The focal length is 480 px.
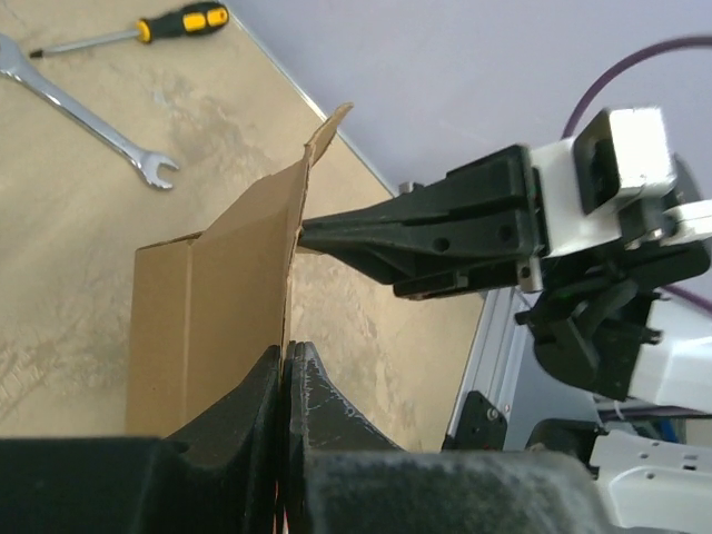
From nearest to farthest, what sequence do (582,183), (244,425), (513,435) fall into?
(244,425)
(582,183)
(513,435)

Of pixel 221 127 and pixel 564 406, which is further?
pixel 564 406

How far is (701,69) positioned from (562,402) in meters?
0.453

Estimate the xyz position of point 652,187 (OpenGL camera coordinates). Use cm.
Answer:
(12.7, 3.4, -21.6)

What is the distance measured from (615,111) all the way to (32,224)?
1.176 feet

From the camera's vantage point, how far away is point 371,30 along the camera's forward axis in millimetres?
525

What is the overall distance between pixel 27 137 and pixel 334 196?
0.297 metres

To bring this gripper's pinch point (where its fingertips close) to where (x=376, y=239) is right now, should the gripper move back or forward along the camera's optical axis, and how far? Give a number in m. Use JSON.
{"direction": "forward", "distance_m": 0.116}

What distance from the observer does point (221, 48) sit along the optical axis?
1.602 ft

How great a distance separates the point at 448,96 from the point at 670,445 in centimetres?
39.5

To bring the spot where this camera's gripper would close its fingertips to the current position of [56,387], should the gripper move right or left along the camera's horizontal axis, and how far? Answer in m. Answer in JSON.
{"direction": "left", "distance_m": 0.179}

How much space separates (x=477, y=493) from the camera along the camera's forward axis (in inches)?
1.26

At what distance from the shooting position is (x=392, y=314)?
537 mm

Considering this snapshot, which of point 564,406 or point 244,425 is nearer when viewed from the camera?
point 244,425

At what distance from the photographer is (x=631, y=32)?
0.446 meters

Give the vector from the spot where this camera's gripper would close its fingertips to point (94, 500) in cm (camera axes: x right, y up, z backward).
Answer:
(0.3, 1.1, 11.8)

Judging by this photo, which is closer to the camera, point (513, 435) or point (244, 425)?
point (244, 425)

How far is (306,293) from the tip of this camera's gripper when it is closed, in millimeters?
319

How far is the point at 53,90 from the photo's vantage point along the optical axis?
1.153ft

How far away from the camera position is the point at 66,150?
34.9 centimetres

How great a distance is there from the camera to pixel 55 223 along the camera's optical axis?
0.328m

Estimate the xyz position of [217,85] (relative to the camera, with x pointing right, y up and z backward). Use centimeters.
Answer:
(-13.9, 18.2, -46.9)

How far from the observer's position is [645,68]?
1.514 feet

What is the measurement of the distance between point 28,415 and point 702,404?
1.411 feet

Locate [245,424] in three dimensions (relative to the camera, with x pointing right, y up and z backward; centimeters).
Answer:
(-2.0, -2.8, -8.2)

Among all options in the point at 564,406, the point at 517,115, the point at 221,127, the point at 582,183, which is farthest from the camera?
the point at 564,406

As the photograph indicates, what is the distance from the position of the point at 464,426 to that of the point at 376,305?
0.175 m
